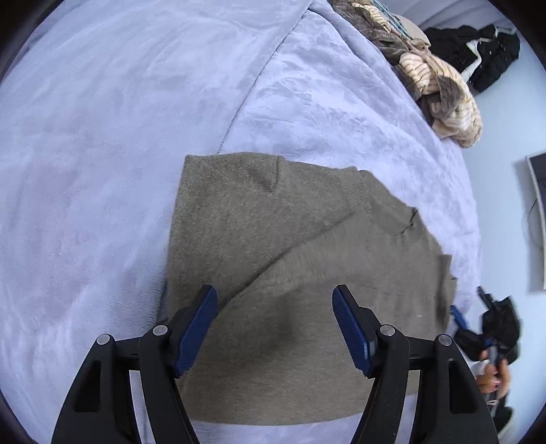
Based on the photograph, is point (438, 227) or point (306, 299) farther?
point (438, 227)

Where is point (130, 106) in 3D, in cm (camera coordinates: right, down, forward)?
(-14.3, -12.8, 14.6)

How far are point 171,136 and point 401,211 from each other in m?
0.30

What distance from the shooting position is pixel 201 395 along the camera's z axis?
0.441 feet

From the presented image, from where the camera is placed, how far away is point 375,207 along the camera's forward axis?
23.8 cm

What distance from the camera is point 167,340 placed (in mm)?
70

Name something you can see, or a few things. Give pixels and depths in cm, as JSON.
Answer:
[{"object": "lavender bedspread", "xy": [102, 171], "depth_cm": 13.4}, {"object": "olive-brown knit sweater", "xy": [300, 273], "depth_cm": 18.5}]

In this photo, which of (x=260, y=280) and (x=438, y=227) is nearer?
(x=260, y=280)

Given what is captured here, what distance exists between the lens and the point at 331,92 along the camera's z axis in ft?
0.87

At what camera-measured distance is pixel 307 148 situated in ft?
0.78

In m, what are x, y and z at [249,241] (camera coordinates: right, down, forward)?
(-0.019, 0.006, 0.175)

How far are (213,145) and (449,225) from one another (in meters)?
0.47

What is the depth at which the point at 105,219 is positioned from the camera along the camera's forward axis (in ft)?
0.44

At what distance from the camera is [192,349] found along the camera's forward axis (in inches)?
3.01

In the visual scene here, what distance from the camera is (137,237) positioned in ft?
0.48

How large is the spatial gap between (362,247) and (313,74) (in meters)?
0.28

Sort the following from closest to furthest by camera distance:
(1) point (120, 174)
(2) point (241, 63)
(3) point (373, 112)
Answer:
1. (1) point (120, 174)
2. (2) point (241, 63)
3. (3) point (373, 112)

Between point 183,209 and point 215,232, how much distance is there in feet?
0.11
